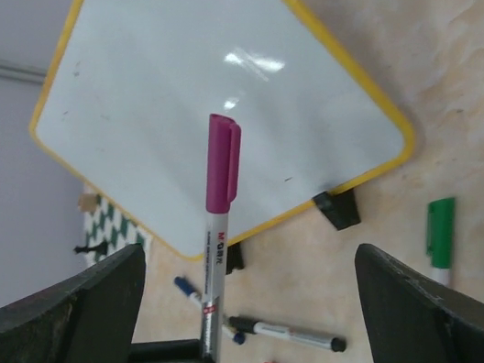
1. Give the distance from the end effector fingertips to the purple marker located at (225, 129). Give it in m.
0.05
